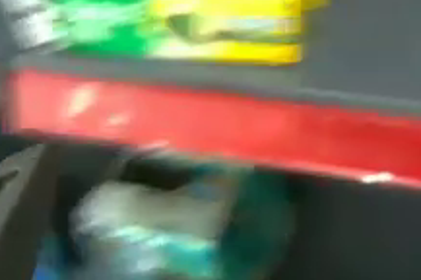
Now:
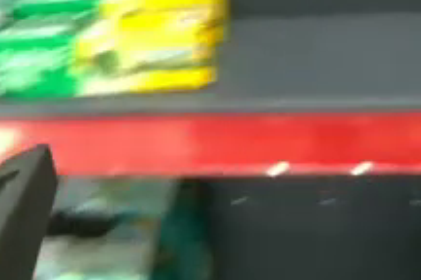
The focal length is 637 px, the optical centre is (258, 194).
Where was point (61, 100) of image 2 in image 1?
[131, 60]
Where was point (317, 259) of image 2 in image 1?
[405, 233]
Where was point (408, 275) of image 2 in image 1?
out of view
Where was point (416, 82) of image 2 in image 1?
out of view
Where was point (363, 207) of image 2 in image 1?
out of view
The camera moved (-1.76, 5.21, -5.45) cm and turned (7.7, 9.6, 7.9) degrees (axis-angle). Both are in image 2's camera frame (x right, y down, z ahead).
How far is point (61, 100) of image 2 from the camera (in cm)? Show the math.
Match in image 1: (131, 60)
Lens distortion: small
Without the rotation = (131, 60) rotated by (-7.7, -9.6, -7.9) degrees = (6, 170)
Parallax in y = 170 − 100 = 70 px
Pixels from centre = 170 − 194 = -24 px
Depth = (focal length × move down − pixels from centre × move ahead) ÷ parallax = (637 × 5.21 − (-24) × (-5.45)) ÷ 70 = (3318.77 − 130.8) ÷ 70 = 3187.97 ÷ 70 = 45.5 cm
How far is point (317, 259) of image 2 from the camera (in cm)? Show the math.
Match in image 1: (405, 233)
Lens distortion: small
Without the rotation = (405, 233) rotated by (-7.7, -9.6, -7.9) degrees = (307, 305)
Parallax in y = 305 − 259 = 46 px
Pixels from centre = 305 − 194 = 111 px
Depth = (focal length × move down − pixels from centre × move ahead) ÷ parallax = (637 × 5.21 − 111 × (-5.45)) ÷ 46 = (3318.77 − (-604.95)) ÷ 46 = 3923.72 ÷ 46 = 85.3 cm
